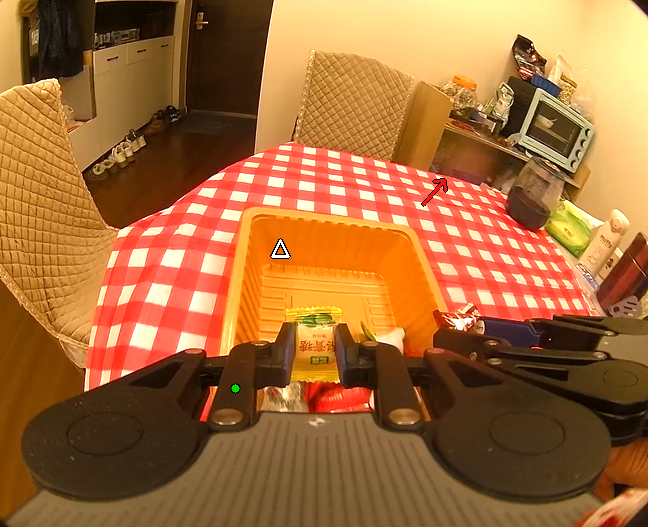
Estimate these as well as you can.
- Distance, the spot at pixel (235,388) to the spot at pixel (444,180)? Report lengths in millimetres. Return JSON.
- {"answer_mm": 755}
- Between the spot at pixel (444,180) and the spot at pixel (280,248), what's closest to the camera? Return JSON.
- {"answer": "spot at pixel (280,248)"}
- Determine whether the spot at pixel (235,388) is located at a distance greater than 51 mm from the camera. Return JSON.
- {"answer": true}
